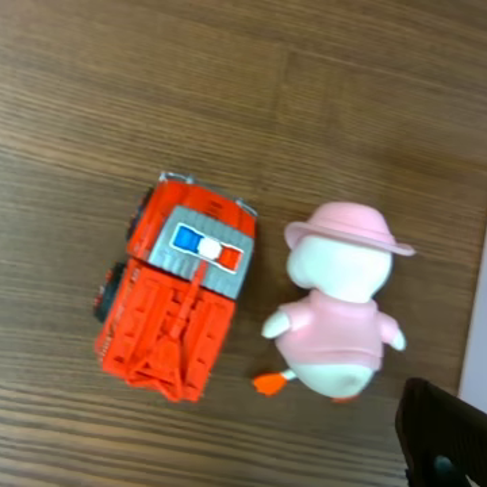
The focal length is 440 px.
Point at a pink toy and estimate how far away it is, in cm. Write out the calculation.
Location: (329, 329)
Edges: (324, 394), (355, 204)
Apparent span = √((355 − 324)² + (394 − 204)²) = 193 px
Physical span ≈ 9.9 cm
Distance from the camera = focal length × physical span / apparent span = 440 × 9.9 / 193 = 22.6 cm
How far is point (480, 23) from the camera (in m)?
0.282
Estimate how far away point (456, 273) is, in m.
0.280
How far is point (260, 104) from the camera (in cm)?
25.7
